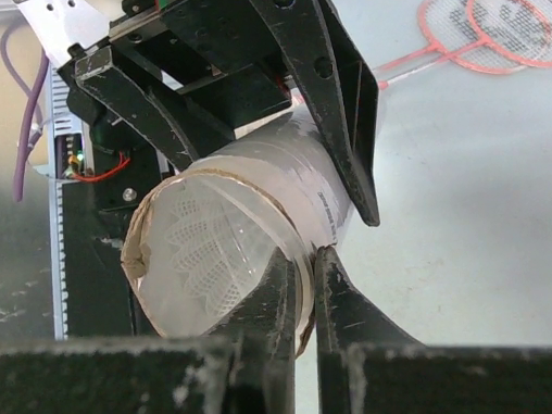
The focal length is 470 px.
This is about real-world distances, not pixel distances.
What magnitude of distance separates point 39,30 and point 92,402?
0.471 m

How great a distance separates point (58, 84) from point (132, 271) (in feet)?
1.718

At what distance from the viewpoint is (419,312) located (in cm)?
49.3

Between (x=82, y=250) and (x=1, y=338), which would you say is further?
(x=82, y=250)

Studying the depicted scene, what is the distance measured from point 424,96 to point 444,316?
32.2 cm

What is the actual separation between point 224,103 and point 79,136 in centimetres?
38.4

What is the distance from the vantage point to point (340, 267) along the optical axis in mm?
120

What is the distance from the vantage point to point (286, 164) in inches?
6.47

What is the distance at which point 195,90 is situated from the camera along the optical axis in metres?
0.234

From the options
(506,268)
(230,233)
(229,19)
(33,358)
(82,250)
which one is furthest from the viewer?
(506,268)

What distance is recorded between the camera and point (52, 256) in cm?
49.0

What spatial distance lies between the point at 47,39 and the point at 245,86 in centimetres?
28.3

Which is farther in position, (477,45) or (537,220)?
(477,45)

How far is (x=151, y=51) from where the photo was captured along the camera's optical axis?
0.212 meters

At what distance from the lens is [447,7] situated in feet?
2.487

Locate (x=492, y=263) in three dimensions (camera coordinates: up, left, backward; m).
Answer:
(-0.066, -0.253, -0.529)

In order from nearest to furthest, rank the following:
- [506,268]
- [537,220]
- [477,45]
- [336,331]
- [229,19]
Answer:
[336,331] → [229,19] → [506,268] → [537,220] → [477,45]

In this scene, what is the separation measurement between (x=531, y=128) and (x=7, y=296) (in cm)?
67.7

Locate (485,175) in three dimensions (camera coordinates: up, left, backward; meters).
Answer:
(0.041, -0.274, -0.593)

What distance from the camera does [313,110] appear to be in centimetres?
19.9

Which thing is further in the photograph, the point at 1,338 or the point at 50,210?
the point at 50,210

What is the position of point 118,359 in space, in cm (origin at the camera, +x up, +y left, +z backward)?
(-1.1, 1.1, -3.5)

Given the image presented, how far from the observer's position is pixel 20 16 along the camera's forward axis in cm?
66.5
